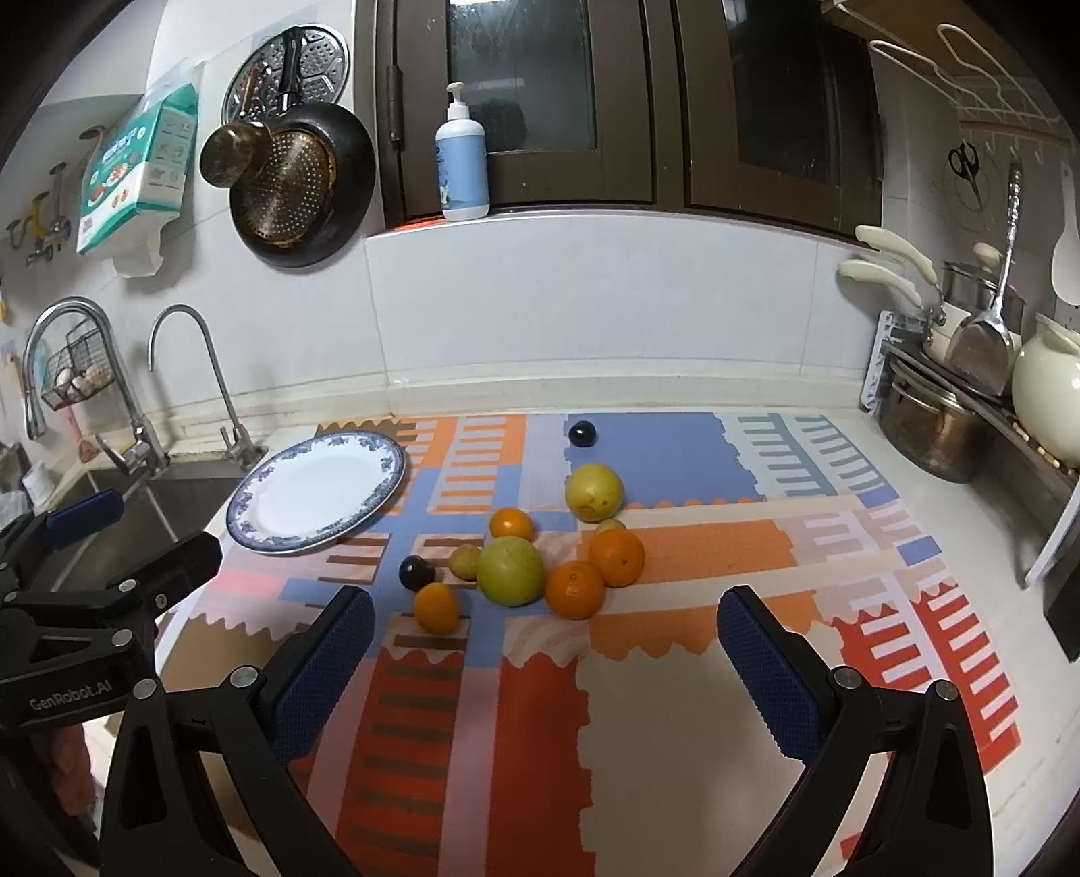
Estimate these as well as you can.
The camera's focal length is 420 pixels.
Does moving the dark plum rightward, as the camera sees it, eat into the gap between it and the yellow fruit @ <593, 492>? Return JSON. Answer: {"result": "yes"}
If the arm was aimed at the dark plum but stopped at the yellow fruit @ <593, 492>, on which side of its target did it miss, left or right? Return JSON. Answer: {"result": "right"}
